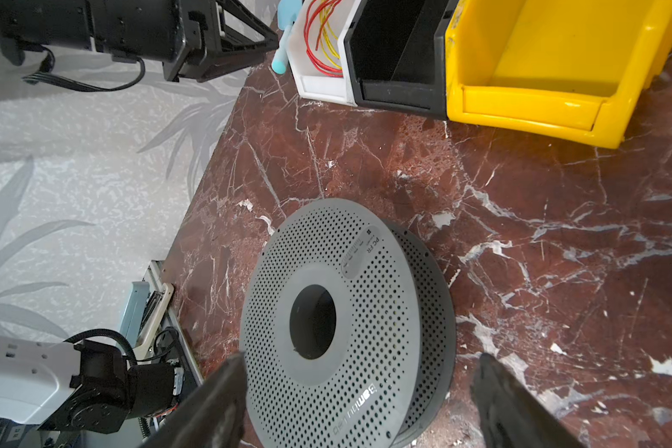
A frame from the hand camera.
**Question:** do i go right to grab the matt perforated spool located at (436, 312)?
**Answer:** yes

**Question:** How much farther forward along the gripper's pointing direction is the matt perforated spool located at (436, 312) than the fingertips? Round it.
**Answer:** 0.11 metres along the approach axis.

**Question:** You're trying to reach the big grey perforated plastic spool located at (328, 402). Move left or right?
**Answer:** Left, judging by the image.

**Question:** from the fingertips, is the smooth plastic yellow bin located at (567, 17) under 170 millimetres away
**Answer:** no

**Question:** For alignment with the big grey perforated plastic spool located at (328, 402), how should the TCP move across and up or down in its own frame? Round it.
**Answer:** You'd move 0.02 metres left and 0.13 metres down.

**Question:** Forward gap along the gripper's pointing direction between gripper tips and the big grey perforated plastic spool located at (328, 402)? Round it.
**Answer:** Looks like 0.06 metres.

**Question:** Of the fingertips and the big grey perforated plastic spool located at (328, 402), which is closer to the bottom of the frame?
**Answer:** The big grey perforated plastic spool located at (328, 402) is nearer the bottom of the frame than the fingertips.

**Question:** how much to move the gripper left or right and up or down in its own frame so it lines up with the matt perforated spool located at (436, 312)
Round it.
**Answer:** Shift 0.07 metres right and 0.10 metres down.

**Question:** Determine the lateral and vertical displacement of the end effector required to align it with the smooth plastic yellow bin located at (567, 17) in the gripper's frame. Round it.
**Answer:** You'd move 0.18 metres right and 0.11 metres up.

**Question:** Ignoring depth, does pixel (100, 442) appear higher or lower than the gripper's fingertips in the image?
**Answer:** Pixel (100, 442) is lower in the image.

